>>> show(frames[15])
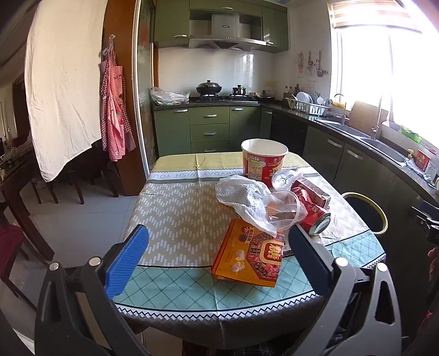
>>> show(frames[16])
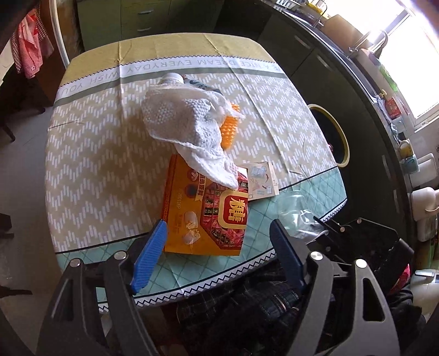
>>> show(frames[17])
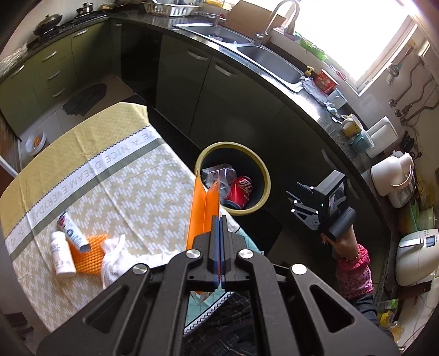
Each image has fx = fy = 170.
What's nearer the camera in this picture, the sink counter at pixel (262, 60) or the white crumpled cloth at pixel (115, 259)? the white crumpled cloth
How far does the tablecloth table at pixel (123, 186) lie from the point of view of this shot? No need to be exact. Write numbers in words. thirty-three centimetres
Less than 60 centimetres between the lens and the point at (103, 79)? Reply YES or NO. NO
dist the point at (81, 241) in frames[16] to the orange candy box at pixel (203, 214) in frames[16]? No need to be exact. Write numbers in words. eighteen centimetres
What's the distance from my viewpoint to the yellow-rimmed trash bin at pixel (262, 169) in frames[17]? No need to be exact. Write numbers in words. fifty-four centimetres
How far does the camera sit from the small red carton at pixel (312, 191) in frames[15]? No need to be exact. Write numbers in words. thirty-six centimetres
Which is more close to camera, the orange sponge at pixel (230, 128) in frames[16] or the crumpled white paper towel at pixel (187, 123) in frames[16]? the crumpled white paper towel
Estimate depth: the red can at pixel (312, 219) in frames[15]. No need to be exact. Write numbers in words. twenty-nine centimetres
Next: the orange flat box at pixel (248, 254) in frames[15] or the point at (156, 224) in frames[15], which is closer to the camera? the orange flat box at pixel (248, 254) in frames[15]
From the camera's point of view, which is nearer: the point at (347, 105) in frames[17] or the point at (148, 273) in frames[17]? the point at (148, 273) in frames[17]
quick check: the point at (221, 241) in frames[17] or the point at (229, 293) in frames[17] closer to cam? the point at (221, 241) in frames[17]
